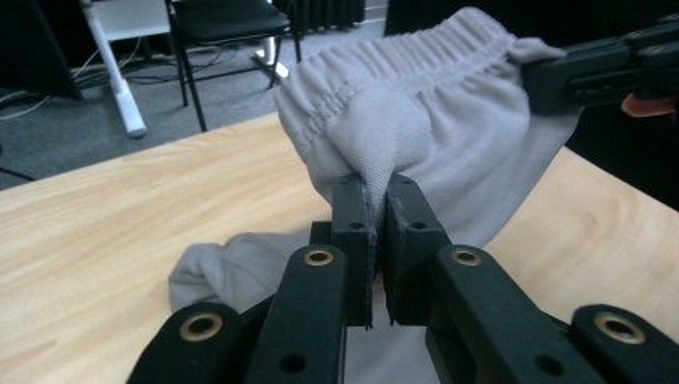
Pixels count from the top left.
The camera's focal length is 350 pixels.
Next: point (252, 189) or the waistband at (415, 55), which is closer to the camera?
The waistband at (415, 55)
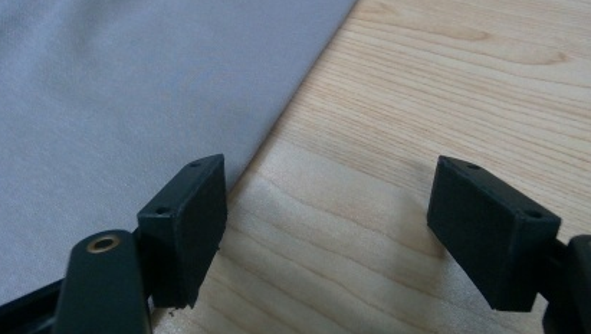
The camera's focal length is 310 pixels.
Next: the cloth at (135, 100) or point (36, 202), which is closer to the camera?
Point (36, 202)
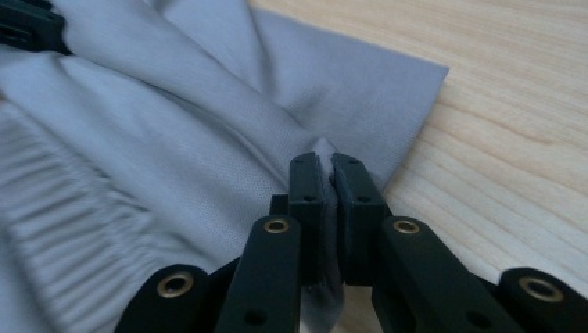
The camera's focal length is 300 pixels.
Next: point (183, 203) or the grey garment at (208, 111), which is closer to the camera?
Point (183, 203)
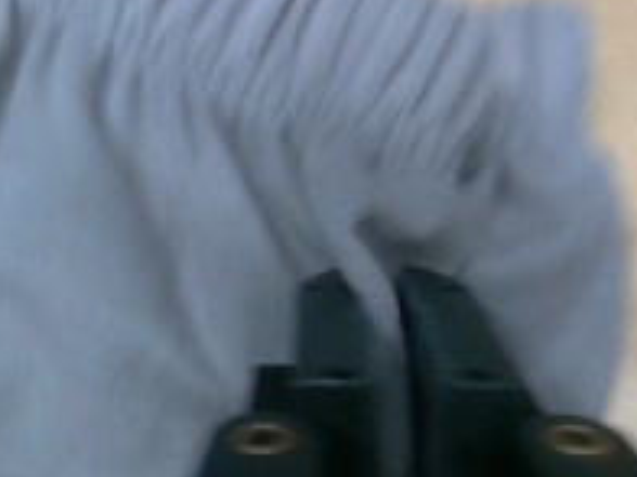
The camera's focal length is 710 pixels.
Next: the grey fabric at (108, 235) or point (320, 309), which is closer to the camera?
Point (320, 309)
